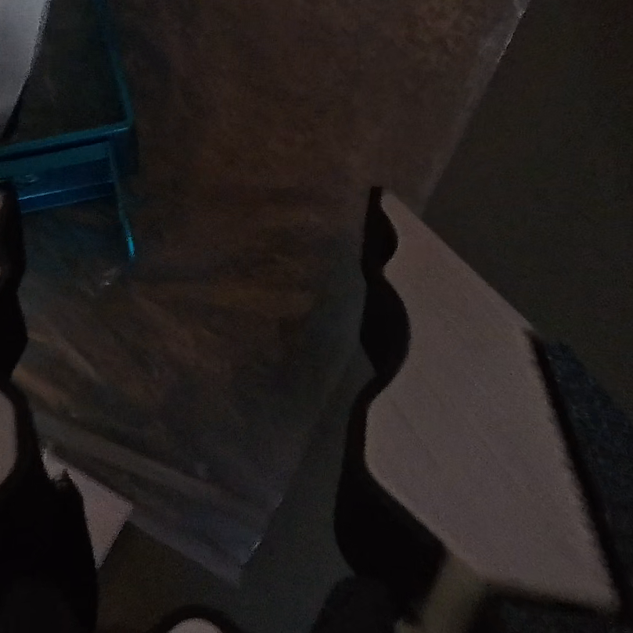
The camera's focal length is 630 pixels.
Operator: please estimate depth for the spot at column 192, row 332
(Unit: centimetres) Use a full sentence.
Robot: The camera is separated from the spot at column 192, row 332 by 15.2 cm.
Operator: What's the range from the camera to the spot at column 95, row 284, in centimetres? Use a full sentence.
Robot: Measured from the camera, the spot at column 95, row 284 is 14.9 cm away.
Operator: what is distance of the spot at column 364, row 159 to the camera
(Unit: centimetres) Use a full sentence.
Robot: The spot at column 364, row 159 is at a depth of 17.1 cm.
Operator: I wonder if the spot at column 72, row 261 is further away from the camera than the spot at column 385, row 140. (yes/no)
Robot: No.
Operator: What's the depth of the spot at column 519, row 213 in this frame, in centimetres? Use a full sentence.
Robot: Looking through the camera, the spot at column 519, row 213 is about 17.9 cm away.
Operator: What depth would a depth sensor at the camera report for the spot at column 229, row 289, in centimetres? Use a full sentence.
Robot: The distance between the camera and the spot at column 229, row 289 comes out to 15.7 cm.
